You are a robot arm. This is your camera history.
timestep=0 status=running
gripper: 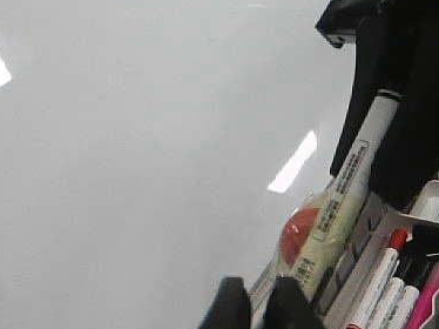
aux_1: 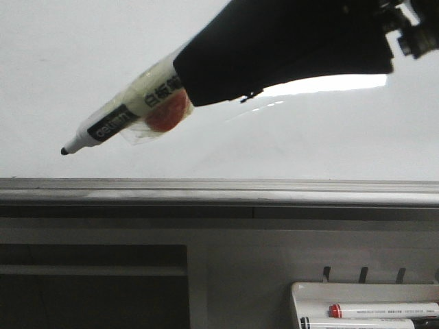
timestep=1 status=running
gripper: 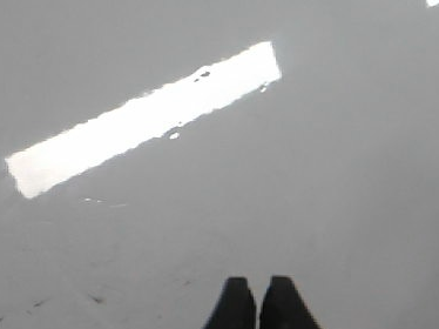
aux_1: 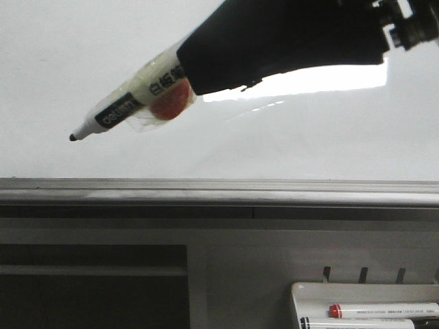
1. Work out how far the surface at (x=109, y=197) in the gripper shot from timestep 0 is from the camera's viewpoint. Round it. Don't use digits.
thirty-six centimetres
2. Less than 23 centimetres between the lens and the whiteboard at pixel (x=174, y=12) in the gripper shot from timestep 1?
no
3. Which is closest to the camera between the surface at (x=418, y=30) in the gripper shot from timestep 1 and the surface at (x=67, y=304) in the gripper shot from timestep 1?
the surface at (x=67, y=304) in the gripper shot from timestep 1
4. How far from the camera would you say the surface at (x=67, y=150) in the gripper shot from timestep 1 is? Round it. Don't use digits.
thirty-six centimetres
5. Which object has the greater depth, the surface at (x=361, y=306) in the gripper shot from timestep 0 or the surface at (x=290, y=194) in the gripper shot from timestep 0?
the surface at (x=361, y=306) in the gripper shot from timestep 0
